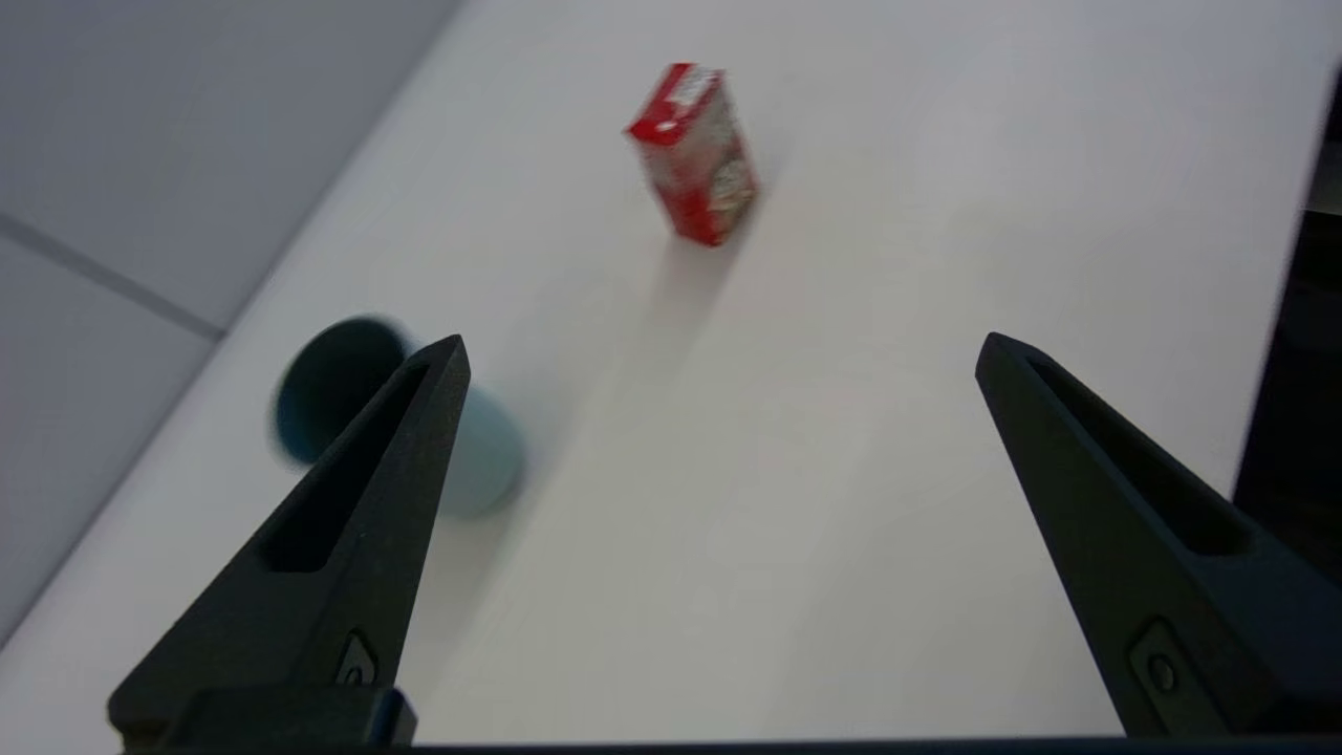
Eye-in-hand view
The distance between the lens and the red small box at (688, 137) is 31.4 cm.
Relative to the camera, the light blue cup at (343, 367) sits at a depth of 31.0 cm.
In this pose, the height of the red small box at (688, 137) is 8.4 cm.
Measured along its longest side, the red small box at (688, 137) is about 9.2 cm.
